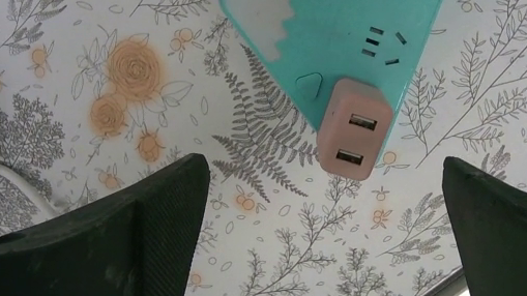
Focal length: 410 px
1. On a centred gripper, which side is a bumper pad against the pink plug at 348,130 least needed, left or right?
left
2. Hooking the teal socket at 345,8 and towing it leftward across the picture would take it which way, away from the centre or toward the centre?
toward the centre
